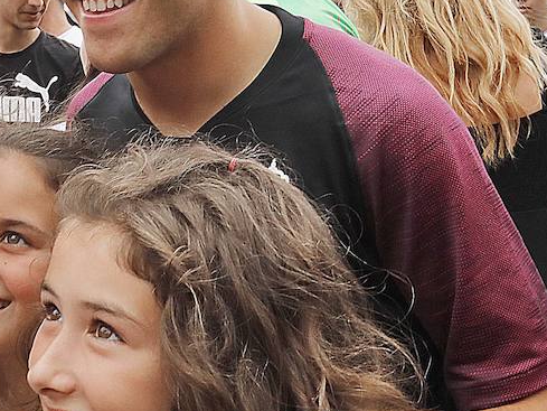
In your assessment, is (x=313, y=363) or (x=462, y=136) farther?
(x=462, y=136)

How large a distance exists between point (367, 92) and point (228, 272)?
1.52 feet

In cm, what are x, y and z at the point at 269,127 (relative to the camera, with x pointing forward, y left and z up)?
(168, 1, 14)

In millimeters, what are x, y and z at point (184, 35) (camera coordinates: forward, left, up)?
(1699, 159, 304)

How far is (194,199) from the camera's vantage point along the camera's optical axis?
142 cm

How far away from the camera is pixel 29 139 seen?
1893 mm

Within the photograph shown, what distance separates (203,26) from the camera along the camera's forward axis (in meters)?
1.71

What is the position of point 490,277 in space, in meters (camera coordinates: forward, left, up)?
(1.68, -0.35, -0.12)

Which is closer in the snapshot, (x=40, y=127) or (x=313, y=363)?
(x=313, y=363)

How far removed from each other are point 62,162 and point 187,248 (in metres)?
0.55

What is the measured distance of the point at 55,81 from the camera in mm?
5025

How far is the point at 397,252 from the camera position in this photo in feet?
5.57

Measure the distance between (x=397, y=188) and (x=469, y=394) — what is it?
37 cm

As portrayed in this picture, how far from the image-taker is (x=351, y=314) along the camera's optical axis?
4.97ft

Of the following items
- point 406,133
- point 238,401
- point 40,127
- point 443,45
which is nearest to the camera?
point 238,401

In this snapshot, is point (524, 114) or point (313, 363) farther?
point (524, 114)

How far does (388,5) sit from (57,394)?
1.89 meters

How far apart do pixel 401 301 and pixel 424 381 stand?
0.14 m

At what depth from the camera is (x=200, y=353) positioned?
4.39 feet

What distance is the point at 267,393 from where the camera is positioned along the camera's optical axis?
140 cm

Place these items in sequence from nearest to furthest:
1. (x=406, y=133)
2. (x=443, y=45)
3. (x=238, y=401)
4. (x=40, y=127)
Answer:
(x=238, y=401)
(x=406, y=133)
(x=40, y=127)
(x=443, y=45)

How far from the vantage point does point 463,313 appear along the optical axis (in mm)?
1694

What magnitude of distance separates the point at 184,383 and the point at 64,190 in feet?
1.33
